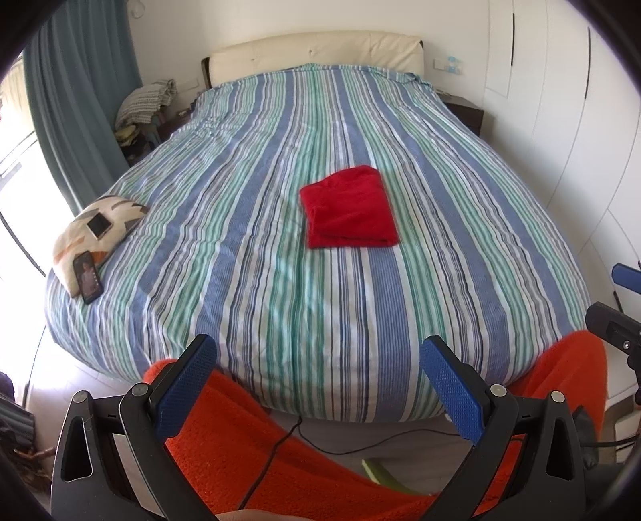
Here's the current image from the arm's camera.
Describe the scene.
A bedroom is seen through a wide-angle lens, with a large bed under a striped cover and a folded red cloth on top. A cushion and a dark phone sit at the left side of the bed, near a curtain, and white cabinets line the right wall. Black gripper jaws with blue pads and someone's orange-red clothing are in the foreground.
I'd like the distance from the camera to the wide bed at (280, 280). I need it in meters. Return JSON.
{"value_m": 0.432}
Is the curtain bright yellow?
No, the curtain is a muted blue.
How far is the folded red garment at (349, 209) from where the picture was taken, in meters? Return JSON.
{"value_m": 0.507}
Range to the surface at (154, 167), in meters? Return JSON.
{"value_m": 0.867}
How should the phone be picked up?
Grip it gently by its side edges, without pressing hard on the screen.
